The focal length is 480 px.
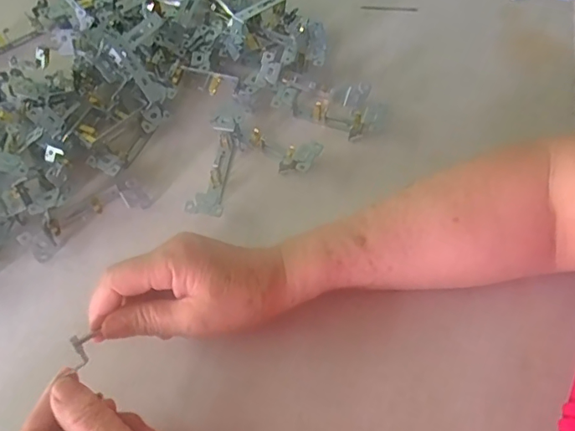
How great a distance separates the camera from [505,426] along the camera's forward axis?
34.4cm

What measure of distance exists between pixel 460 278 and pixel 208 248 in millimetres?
189

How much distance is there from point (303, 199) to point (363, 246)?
9.5cm

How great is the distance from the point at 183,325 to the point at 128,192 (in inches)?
6.02

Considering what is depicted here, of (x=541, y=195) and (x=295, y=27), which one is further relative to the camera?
(x=295, y=27)

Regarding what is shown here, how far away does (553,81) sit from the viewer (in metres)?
0.492

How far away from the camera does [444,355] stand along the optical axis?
1.202 ft

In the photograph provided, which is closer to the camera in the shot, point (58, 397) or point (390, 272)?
point (58, 397)

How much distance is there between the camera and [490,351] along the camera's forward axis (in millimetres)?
369

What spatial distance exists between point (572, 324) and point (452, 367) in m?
0.105

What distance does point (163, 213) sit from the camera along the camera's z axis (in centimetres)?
43.0

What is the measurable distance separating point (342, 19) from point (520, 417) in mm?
418

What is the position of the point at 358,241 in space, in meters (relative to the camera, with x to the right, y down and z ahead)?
(0.051, 0.019, 0.349)

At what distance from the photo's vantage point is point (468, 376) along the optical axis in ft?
1.183

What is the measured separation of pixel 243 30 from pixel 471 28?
24.7 centimetres

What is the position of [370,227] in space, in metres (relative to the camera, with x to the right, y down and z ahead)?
(0.061, 0.009, 0.353)

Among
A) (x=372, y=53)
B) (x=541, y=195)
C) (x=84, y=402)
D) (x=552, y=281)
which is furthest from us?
(x=372, y=53)

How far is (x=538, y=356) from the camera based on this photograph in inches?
14.51

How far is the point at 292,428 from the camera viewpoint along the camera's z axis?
35.3cm

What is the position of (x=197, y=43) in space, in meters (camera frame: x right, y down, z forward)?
(-0.092, -0.176, 0.493)

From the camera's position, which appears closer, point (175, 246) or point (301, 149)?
point (175, 246)

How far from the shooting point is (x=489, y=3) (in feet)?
1.763

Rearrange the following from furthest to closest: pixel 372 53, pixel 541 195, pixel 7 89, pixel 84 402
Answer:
pixel 372 53 → pixel 7 89 → pixel 541 195 → pixel 84 402
